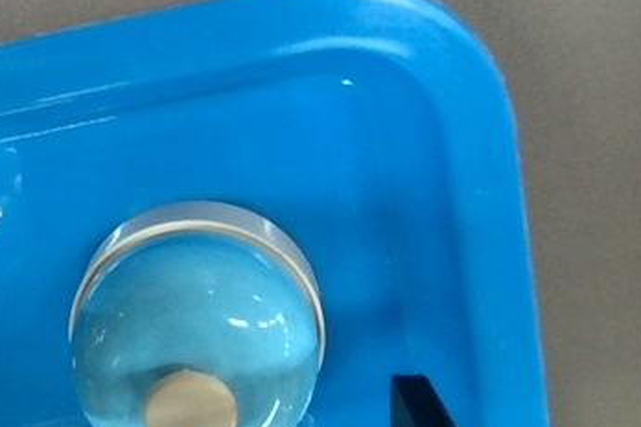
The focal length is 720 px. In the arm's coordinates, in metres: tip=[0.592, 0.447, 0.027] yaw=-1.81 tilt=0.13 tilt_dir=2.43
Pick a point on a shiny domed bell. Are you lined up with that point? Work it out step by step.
Shiny domed bell: at (198, 334)
Where the gripper would land: (180, 390)
Gap right in the image: about 0.005 m
Gap up in the image: about 0.019 m
Image right, in the arm's axes = (cos(yaw), sin(yaw)) = (cos(-1.81), sin(-1.81)) = (-0.237, -0.972)
Image up, in the arm's axes = (-sin(yaw), cos(yaw)) = (0.972, -0.237)
Move = gap right * image right + gap up * image up = 0.005 * (-0.237, -0.972) + 0.019 * (0.972, -0.237) = (0.017, -0.009) m
Goal = tip + move = (0.592, 0.447) + (0.017, -0.009) = (0.609, 0.438) m
Length of the move = sqrt(0.017^2 + (-0.009)^2) = 0.019 m
Lined up (within 0.02 m)? 0.019 < 0.02, so yes
